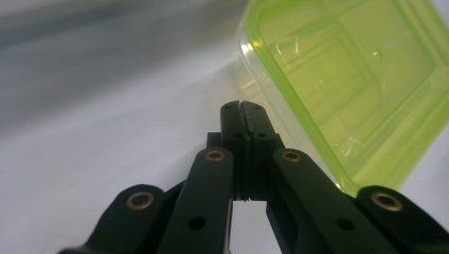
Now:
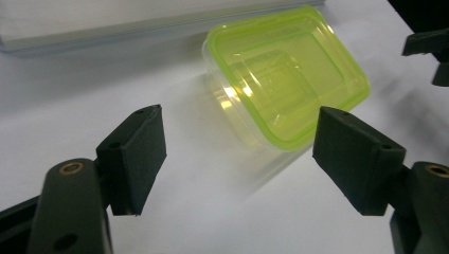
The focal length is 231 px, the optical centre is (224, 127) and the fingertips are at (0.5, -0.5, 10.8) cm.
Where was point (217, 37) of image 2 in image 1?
[260, 13]
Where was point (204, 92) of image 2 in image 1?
[233, 92]
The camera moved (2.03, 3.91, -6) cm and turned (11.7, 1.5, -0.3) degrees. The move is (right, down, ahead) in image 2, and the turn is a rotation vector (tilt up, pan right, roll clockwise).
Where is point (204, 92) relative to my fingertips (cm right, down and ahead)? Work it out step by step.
Match in image 1: (233, 92)
Lens distortion: small
Corrected for the turn = (233, 92) rotated by (-11.7, -1.5, 0.3) degrees = (227, 139)
Shift in y = 139 - 92 = 47 px
Pixels from centre = 139 - 127 = 12 px
Depth = (focal length · move down - pixels from centre · move ahead) / shift = (231 · 3.91 - 12 · (-6)) / 47 = (903.21 - (-72)) / 47 = 975.21 / 47 = 20.7 cm
Right of the camera = (x - centre x) · depth / focal length = (204 - 224) · 20.7 / 231 = -1.8 cm
Down from the camera = (y - centre y) · depth / focal length = (92 - 127) · 20.7 / 231 = -3.1 cm
From the fingertips = (right, down, depth) - fingertips = (-1.8, -3.1, 20.7) - (0.5, -0.5, 10.8) = (-2.3, -2.6, 9.9) cm
If I closed now, would that point be between the fingertips? no
